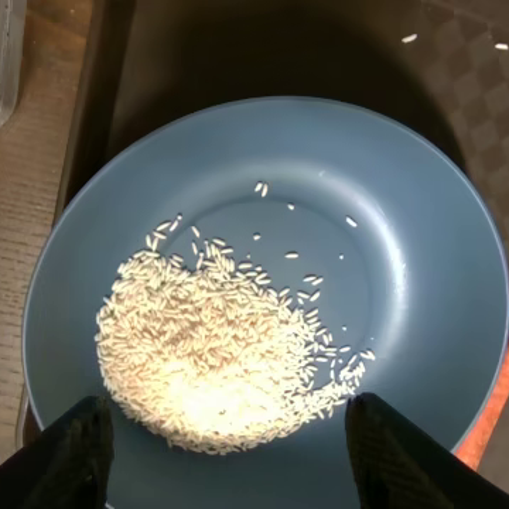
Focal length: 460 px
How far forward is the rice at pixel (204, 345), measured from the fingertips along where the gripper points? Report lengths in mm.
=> About 109 millimetres.
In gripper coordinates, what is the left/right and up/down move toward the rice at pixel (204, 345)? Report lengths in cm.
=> Go 1.2 centimetres to the left and 6.4 centimetres down.
